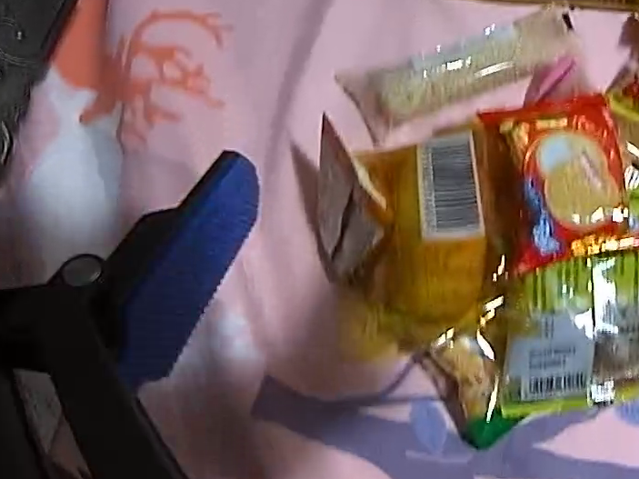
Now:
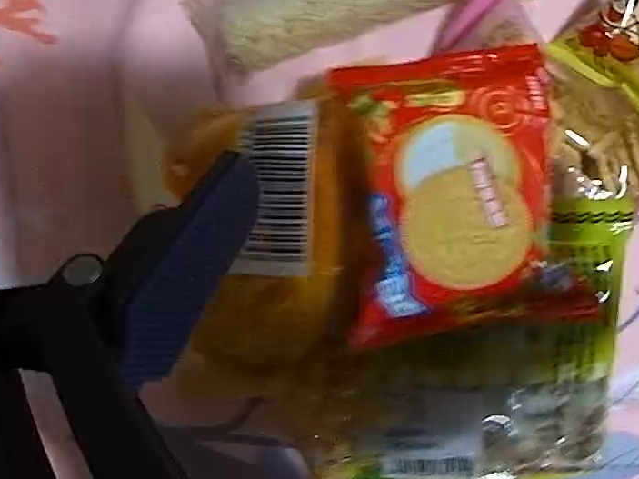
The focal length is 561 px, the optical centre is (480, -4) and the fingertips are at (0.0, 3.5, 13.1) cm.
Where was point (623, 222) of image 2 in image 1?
out of view
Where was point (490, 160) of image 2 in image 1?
[588, 154]
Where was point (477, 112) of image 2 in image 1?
[577, 128]
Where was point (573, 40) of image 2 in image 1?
[618, 94]
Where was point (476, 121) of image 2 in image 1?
[578, 133]
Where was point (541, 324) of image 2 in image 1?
[625, 262]
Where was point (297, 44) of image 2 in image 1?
[437, 102]
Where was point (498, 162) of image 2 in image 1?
[593, 155]
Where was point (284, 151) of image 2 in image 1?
[455, 161]
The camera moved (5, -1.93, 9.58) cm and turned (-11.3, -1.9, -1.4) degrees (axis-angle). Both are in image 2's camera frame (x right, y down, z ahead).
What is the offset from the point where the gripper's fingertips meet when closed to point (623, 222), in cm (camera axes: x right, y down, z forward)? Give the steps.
Match in image 1: out of view, so can't triangulate
Depth: about 15.5 cm
Right of the camera: about 4.3 cm
Down from the camera: about 6.8 cm
From the fingertips = (right, down, depth) - fingertips = (4.3, 6.8, 15.5) - (0.0, 3.5, 13.1) = (4.3, 3.3, 2.4) cm
Between the fingers? no
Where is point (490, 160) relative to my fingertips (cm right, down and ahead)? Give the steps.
Match in image 1: (588, 154)
Lens distortion: small
With the camera's turn undone = (588, 154) rotated by (11.3, 1.9, 1.4) degrees = (601, 43)
Disparity in y = 43 - 160 = -117 px
Pixels from centre = 43 - (-4) = 47 px
Depth = (focal length * move down - pixels from centre * move ahead) / disparity = (561 * (-1.93) - 47 * 9.58) / (-117) = (-1082.73 - 450.26) / (-117) = -1532.99 / (-117) = 13.1 cm
Right of the camera: about 0.2 cm
Down from the camera: about 4.0 cm
From the fingertips = (right, down, depth) - fingertips = (0.2, 4.0, 13.1) - (0.0, 3.5, 13.1) = (0.2, 0.5, 0.0) cm
Between the fingers? yes
